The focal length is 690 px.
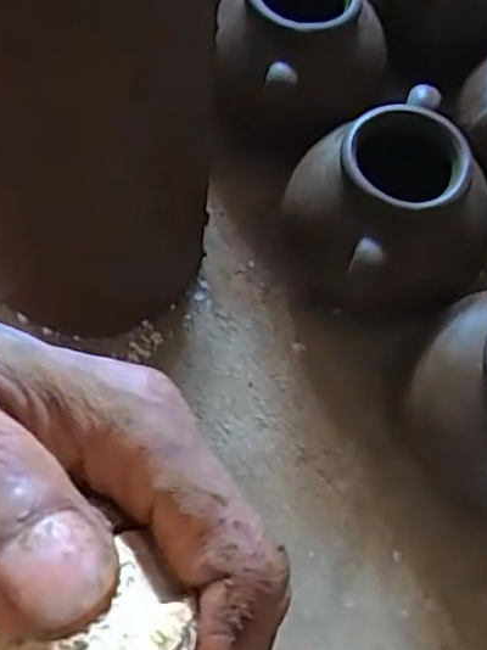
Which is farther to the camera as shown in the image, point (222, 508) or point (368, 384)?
point (368, 384)

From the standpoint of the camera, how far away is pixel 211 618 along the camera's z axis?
0.136 m

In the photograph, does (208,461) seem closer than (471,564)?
Yes

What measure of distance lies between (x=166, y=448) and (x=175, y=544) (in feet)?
0.065

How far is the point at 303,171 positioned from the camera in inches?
36.62

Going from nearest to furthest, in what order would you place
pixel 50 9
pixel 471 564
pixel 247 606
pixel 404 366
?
pixel 247 606
pixel 50 9
pixel 471 564
pixel 404 366

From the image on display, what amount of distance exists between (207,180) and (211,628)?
0.917m

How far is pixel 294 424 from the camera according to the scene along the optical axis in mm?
917

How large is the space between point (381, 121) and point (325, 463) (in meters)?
0.437

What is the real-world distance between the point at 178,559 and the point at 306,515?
76.1 cm

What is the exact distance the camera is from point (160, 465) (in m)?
0.142

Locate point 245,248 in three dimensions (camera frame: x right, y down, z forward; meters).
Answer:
(0.003, -0.113, 1.034)

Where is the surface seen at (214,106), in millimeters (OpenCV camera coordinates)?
(-40, -306, 973)

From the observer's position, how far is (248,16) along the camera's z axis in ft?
3.102

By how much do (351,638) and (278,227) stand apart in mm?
553

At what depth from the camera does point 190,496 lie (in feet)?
0.467

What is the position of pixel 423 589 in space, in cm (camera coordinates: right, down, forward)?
(22.0, 32.4, 83.8)

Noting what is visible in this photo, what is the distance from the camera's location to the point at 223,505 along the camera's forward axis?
14.3 centimetres

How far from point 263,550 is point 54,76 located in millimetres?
568

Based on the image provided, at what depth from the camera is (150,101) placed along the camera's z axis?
912 millimetres

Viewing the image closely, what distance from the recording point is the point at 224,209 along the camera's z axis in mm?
1034

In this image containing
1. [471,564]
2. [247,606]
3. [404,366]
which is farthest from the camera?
[404,366]
